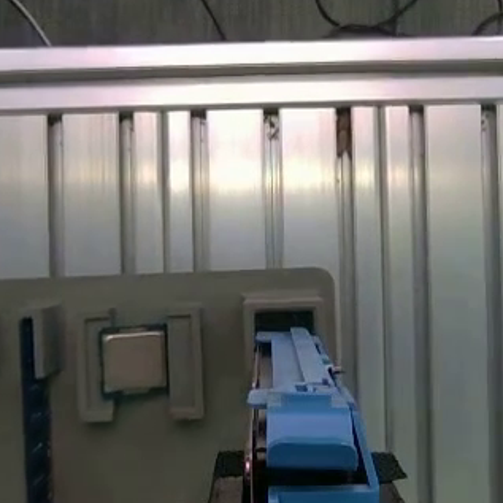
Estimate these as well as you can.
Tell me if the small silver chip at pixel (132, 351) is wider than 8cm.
No
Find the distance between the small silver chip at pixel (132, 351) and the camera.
About 12.9in
